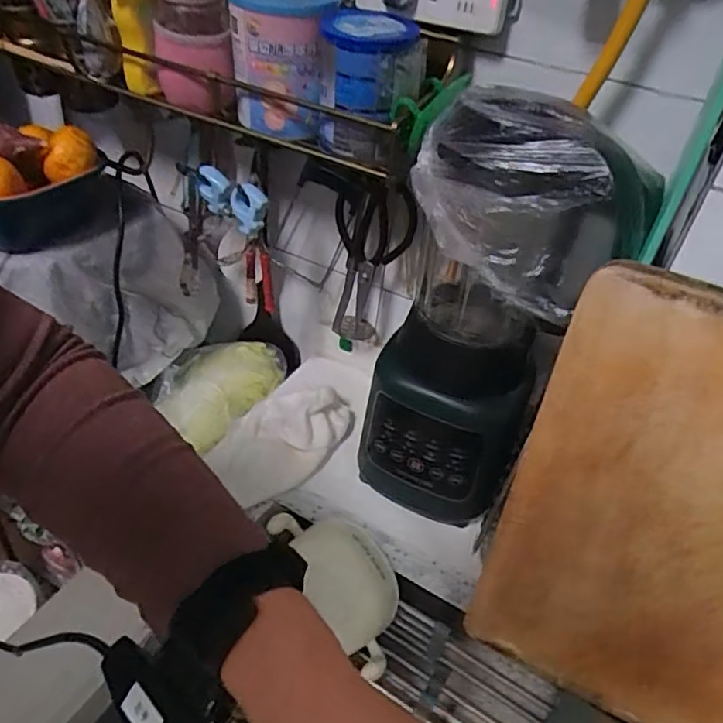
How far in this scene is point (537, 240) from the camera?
44.1cm

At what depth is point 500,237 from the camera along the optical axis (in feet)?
1.49

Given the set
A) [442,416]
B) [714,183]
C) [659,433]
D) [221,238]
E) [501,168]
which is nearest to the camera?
[714,183]

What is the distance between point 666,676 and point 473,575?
192 mm

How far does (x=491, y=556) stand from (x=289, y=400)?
355 millimetres

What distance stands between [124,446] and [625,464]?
0.34 m

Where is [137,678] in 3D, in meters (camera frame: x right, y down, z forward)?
(-0.099, 0.140, 0.263)

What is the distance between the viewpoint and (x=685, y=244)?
38.4cm

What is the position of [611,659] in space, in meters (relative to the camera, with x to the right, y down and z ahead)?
(0.211, 0.252, 0.504)

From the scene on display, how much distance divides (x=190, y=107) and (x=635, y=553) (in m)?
0.62

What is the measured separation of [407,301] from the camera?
0.82 metres

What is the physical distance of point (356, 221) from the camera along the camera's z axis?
2.511 feet

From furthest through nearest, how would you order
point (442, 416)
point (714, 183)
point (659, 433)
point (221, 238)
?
point (221, 238) → point (442, 416) → point (659, 433) → point (714, 183)

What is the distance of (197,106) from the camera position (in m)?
0.65

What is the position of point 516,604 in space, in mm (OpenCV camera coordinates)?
(139, 217, 534)

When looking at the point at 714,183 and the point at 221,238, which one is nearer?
the point at 714,183

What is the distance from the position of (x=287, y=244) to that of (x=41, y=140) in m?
0.35

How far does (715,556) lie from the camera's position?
429 millimetres

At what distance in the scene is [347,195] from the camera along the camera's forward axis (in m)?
0.74

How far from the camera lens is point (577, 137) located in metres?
0.43

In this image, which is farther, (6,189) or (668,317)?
(6,189)

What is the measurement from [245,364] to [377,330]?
0.20 m

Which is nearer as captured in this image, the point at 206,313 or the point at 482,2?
the point at 482,2
